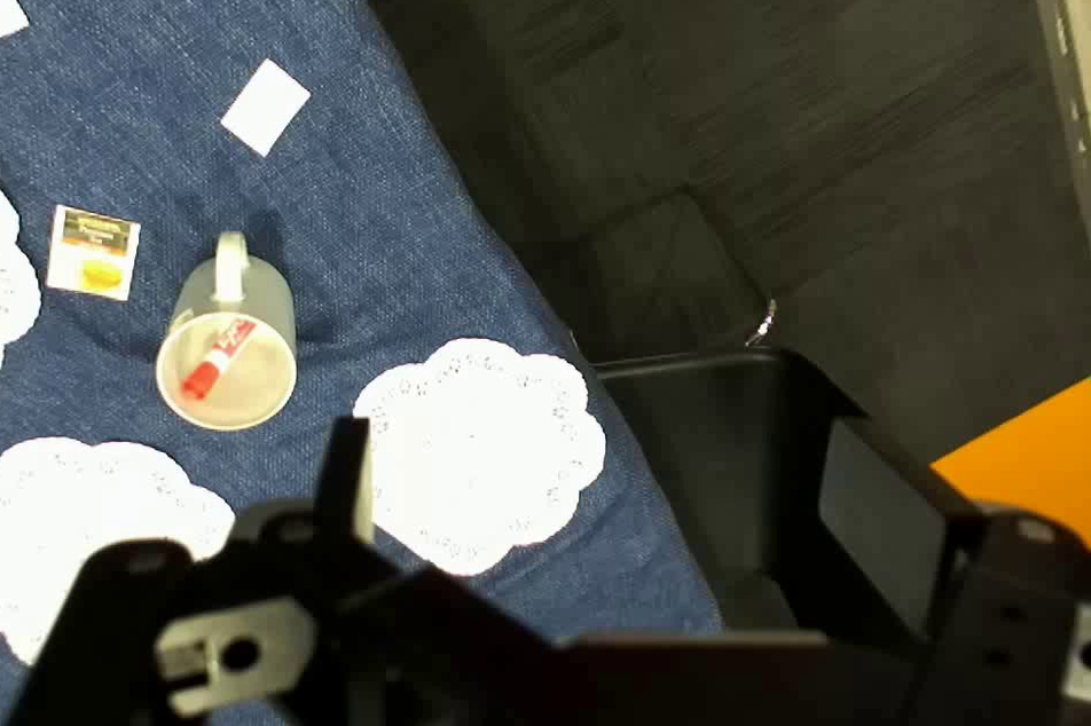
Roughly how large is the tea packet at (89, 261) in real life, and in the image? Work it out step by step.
Real size ≈ 6.3 cm
Edges: (83, 293), (99, 214)
Size in pixels = √((99 - 83)² + (293 - 214)²) = 81 px
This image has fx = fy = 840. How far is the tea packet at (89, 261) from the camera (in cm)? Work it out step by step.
Depth = focal length · real size / size in pixels = 840 · 6.3 / 81 = 65.3 cm
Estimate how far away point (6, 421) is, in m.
0.679
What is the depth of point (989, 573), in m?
0.099
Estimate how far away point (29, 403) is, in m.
0.675
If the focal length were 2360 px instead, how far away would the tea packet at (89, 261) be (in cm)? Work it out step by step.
Depth = focal length · real size / size in pixels = 2360 · 6.3 / 81 = 183.6 cm
